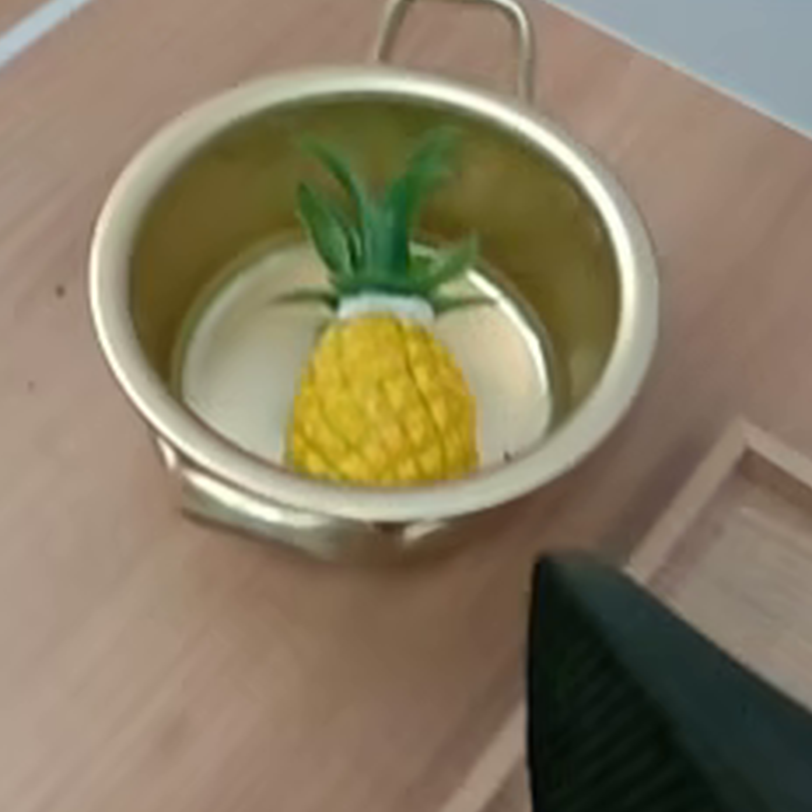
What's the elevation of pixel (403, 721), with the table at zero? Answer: roughly 0.0 centimetres
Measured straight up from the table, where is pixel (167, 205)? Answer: roughly 5.6 centimetres
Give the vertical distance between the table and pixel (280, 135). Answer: roughly 5.5 centimetres
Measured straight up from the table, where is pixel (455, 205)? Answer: roughly 2.7 centimetres
